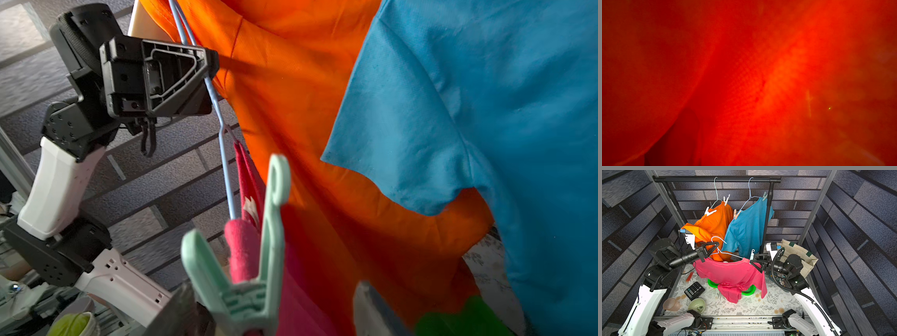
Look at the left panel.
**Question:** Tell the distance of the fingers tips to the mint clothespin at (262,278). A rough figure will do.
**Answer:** 1 centimetre

